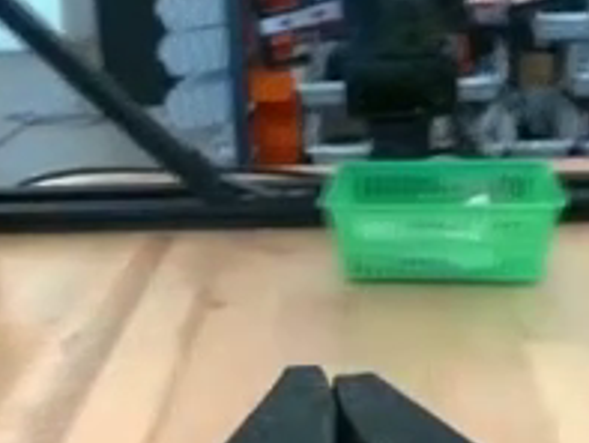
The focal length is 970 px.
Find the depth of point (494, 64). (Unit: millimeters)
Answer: Roughly 2191 mm from the viewpoint.
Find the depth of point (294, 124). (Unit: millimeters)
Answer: Roughly 2440 mm from the viewpoint.
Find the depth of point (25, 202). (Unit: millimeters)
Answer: Roughly 784 mm from the viewpoint.
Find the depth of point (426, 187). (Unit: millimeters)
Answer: Roughly 709 mm from the viewpoint.
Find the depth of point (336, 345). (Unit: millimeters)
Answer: Roughly 546 mm from the viewpoint.
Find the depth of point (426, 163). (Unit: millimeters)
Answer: Roughly 712 mm from the viewpoint.
